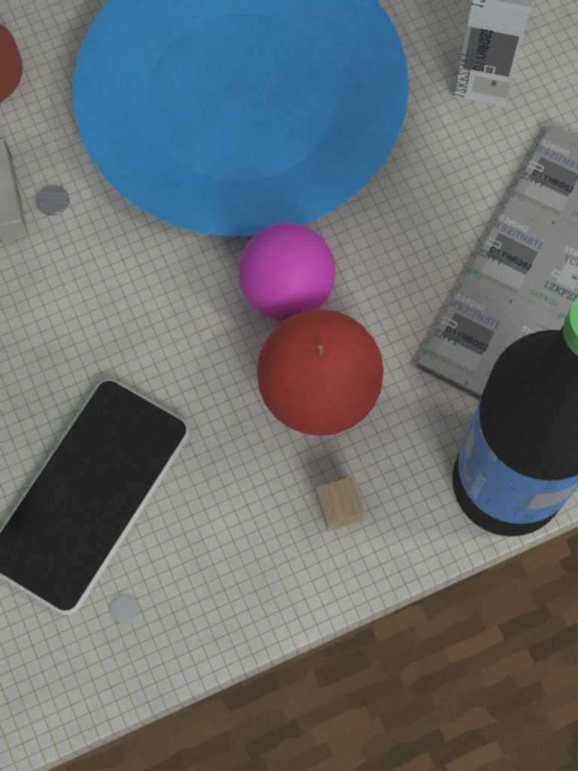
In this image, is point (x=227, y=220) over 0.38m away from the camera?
yes
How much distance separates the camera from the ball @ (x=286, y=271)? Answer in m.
0.866m
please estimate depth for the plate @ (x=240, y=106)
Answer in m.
0.973m
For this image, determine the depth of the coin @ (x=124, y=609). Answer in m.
0.859m
